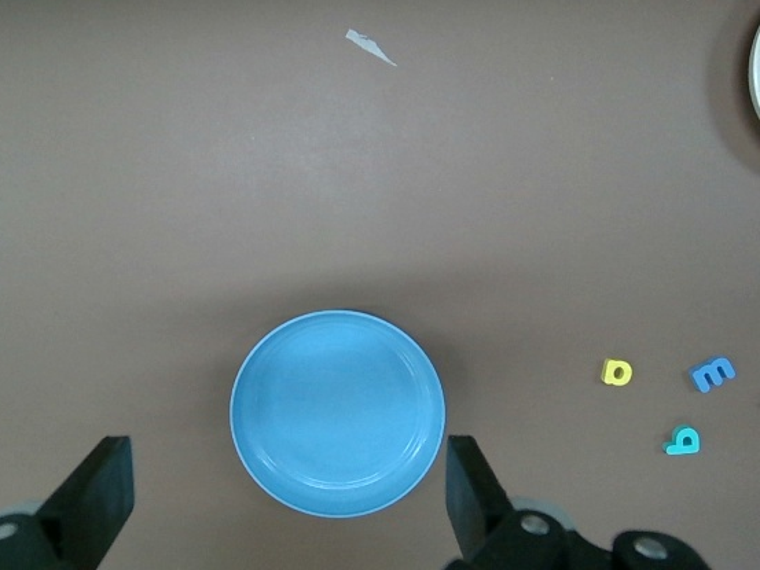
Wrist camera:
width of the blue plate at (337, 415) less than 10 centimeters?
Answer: nope
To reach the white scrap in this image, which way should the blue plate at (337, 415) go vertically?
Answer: up
